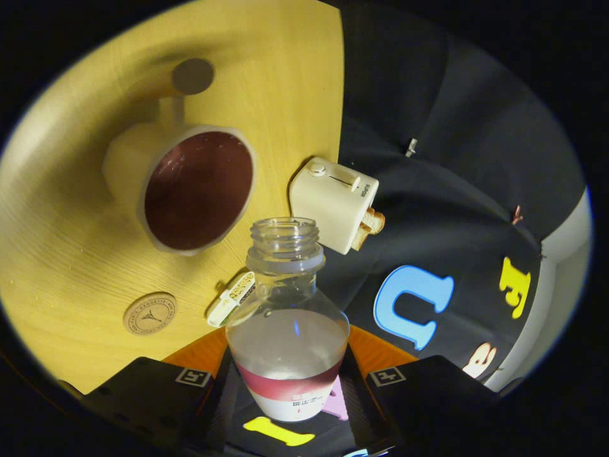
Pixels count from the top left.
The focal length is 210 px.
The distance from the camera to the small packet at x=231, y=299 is 375 millimeters.
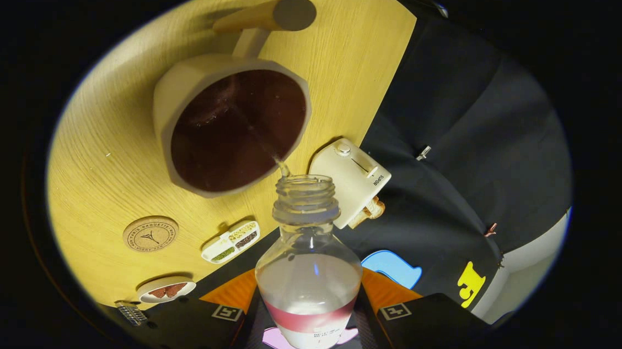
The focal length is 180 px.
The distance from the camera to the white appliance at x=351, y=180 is 350 millimeters.
